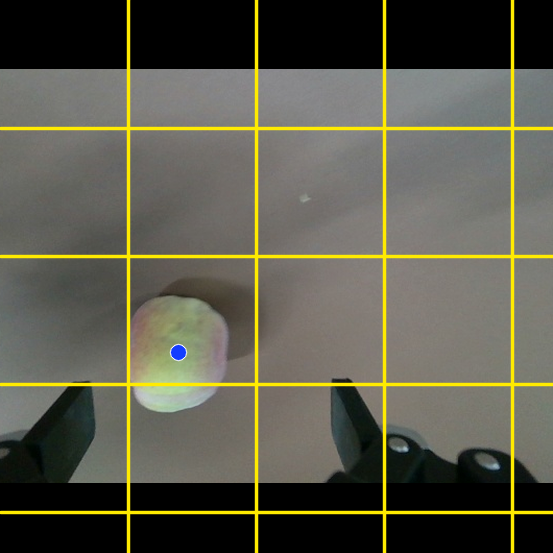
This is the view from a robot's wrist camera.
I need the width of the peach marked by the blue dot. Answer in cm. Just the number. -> 7.0
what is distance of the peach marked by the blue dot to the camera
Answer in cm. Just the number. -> 26.8
